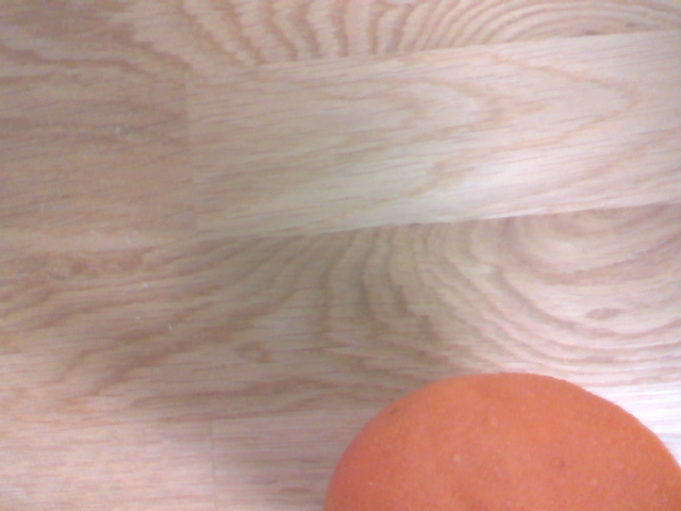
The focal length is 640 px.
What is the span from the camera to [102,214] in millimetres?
192

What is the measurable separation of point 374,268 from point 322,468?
6.0 centimetres

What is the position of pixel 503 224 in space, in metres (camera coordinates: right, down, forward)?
(0.049, -0.010, 0.192)

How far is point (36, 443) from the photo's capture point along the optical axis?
189 millimetres

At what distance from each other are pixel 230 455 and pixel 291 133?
0.096 meters

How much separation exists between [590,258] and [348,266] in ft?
0.234

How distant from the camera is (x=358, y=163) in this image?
0.632ft

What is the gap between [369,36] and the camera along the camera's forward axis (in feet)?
0.636

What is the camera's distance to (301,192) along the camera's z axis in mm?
192

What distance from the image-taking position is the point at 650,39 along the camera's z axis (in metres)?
0.194

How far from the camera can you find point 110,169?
192mm

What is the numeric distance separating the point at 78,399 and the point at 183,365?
32mm

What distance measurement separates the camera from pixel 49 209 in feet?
0.630

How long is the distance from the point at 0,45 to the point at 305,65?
0.298 feet

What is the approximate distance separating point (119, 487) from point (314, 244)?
3.56 inches

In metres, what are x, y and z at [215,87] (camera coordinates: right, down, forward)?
(-0.037, -0.051, 0.193)

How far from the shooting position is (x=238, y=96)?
0.634ft

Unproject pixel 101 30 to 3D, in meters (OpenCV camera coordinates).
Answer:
(-0.071, -0.068, 0.194)
